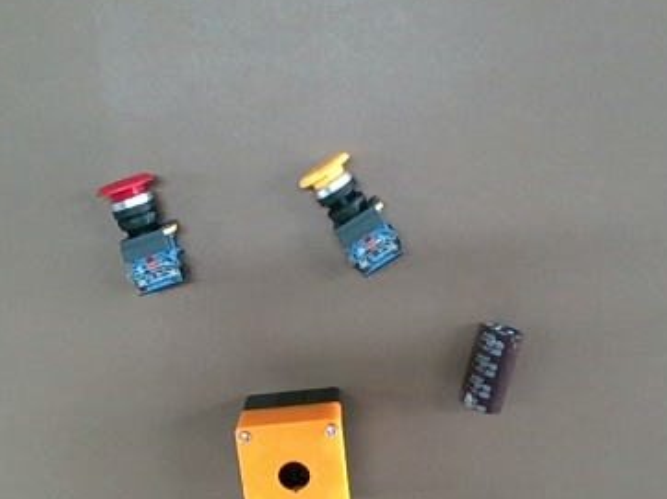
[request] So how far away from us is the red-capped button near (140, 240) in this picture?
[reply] approximately 0.486 meters
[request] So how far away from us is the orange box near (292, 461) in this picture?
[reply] approximately 0.475 meters
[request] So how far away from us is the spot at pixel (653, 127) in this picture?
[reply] approximately 0.502 meters
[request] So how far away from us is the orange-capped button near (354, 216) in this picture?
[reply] approximately 0.486 meters
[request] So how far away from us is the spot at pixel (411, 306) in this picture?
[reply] approximately 0.522 meters
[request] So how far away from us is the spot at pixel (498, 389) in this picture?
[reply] approximately 0.504 meters
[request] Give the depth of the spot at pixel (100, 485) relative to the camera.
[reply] approximately 0.545 meters
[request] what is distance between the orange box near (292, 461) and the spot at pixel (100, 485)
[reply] approximately 0.173 meters
